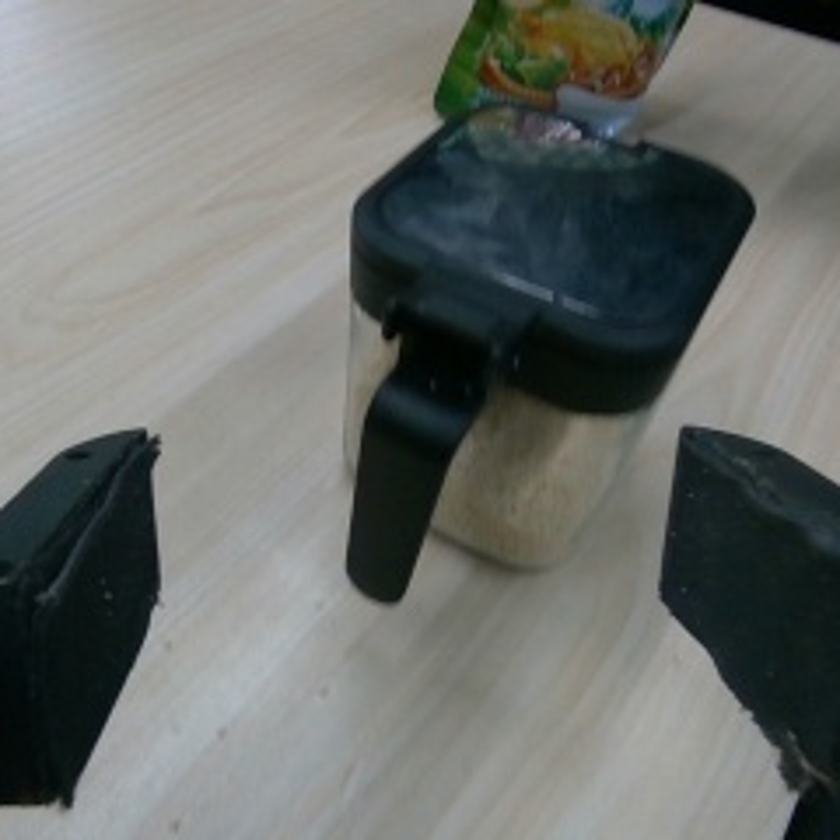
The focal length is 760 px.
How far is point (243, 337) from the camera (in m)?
0.259
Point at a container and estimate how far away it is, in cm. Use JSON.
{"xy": [547, 236], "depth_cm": 16.0}
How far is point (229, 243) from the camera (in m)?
0.292
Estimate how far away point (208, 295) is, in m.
0.271
